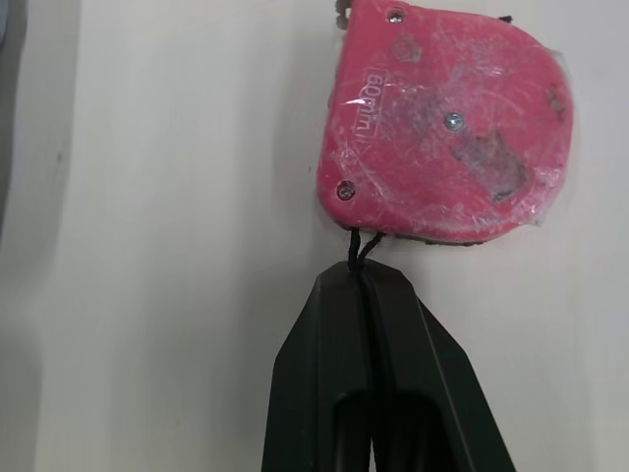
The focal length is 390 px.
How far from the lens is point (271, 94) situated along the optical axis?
0.113 meters

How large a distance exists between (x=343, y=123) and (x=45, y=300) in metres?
0.097

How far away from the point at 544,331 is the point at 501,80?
6.4 centimetres

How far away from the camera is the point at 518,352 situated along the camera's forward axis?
0.097 metres

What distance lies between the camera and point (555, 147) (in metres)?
0.090

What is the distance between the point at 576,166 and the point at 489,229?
3.5 centimetres

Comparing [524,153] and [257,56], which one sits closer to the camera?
[524,153]

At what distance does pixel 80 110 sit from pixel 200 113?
0.039 meters

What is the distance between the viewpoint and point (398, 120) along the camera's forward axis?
90mm

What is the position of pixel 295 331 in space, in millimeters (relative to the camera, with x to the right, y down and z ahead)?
(-4, 18, 73)

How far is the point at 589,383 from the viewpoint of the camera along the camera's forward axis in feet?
0.313

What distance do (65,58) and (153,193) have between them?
0.056m

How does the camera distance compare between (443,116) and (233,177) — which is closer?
(443,116)

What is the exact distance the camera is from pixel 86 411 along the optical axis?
104 millimetres

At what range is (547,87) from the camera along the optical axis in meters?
0.092

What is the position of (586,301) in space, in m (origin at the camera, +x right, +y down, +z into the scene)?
(0.069, 0.017, 0.097)

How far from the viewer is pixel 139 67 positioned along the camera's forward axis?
11.9 cm

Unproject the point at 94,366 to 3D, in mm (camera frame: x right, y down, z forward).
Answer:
(-61, 36, 105)

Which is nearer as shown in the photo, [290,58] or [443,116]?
[443,116]

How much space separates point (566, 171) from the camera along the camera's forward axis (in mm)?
100
